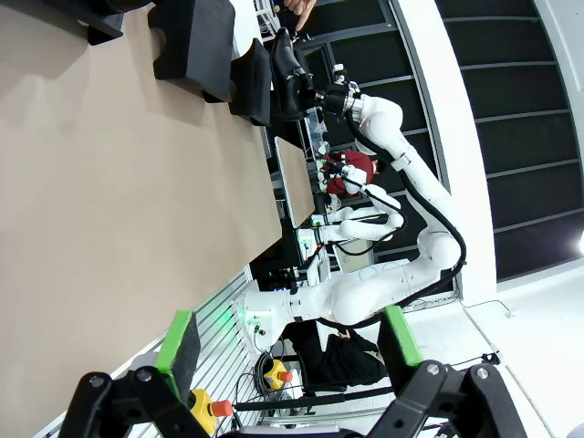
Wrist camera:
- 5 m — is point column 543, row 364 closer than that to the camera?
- yes
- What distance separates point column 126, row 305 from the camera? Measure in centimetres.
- 36.3 cm
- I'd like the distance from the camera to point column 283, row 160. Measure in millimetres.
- 2160 mm
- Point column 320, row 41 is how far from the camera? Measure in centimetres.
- 436.4 cm
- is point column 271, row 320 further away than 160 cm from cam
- no
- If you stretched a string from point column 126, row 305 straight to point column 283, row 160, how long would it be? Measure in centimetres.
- 187.7 cm
